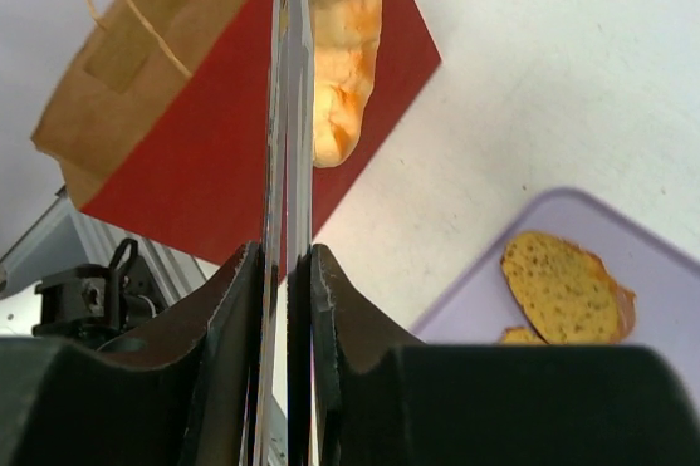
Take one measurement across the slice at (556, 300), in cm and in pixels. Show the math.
True size ≈ 7.7 cm
Edge pixels: (531, 324), (599, 259)
Size in the image = √((599 - 531)² + (324 - 259)²) = 94 px
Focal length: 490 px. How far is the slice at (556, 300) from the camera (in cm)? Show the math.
Depth = focal length × true size / size in the image = 490 × 7.7 / 94 = 40.1 cm
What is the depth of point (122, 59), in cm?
43.5
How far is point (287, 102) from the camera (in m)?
0.161
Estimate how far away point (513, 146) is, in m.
0.483
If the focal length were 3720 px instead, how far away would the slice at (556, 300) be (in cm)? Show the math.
Depth = focal length × true size / size in the image = 3720 × 7.7 / 94 = 304.7 cm
